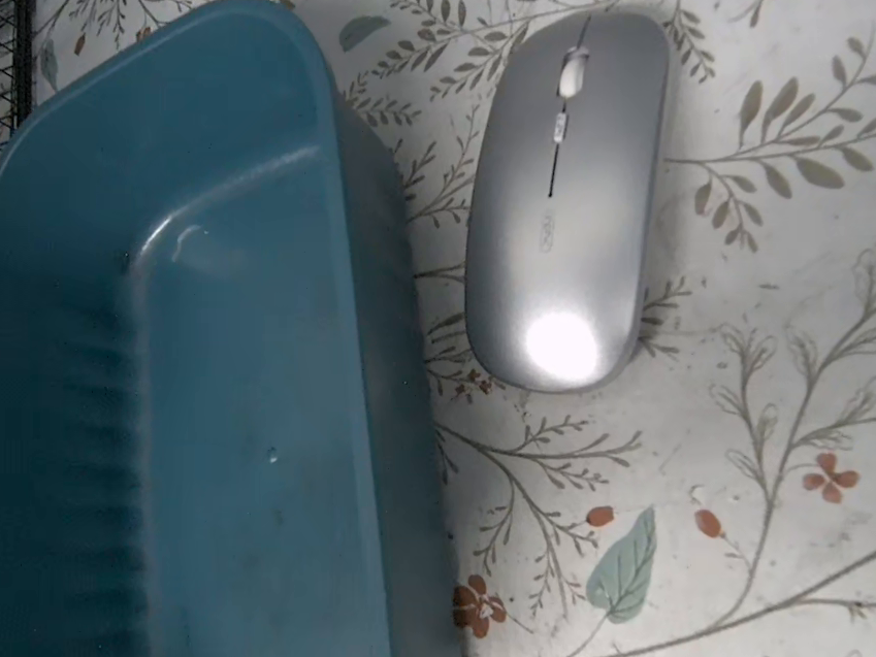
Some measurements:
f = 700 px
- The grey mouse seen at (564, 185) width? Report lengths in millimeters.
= 54
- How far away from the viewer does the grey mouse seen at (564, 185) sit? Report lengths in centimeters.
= 20.4
